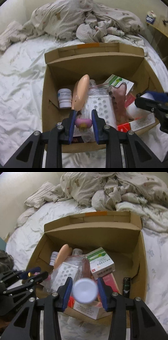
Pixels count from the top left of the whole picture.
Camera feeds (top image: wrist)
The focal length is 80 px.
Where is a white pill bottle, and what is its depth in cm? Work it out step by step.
Pixel: (64, 98)
Endpoints: (64, 88), (65, 108)
Apparent size = √((65 - 64)² + (108 - 88)²) = 20 px
Physical size ≈ 5.3 cm
Depth = focal length × physical size / apparent size = 80 × 5.3 / 20 = 21.2 cm
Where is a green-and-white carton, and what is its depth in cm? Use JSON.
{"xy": [119, 81], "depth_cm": 21.3}
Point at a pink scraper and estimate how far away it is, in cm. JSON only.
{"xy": [118, 95], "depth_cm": 18.1}
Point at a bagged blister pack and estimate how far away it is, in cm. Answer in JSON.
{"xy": [98, 103], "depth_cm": 17.6}
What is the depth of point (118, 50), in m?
0.328
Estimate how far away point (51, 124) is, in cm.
13.5
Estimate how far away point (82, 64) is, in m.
0.189
